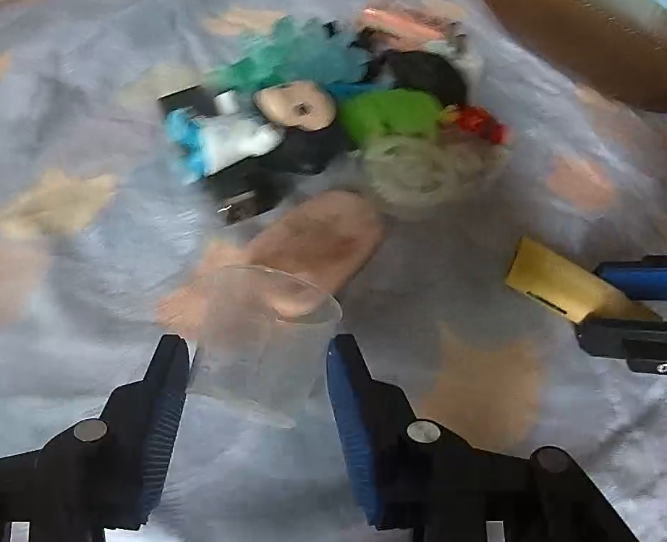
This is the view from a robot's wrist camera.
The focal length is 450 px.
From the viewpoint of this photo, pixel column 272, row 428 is 130 millimetres away.
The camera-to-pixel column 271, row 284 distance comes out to 148 millimetres.
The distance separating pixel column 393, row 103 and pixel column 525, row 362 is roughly 119 millimetres.
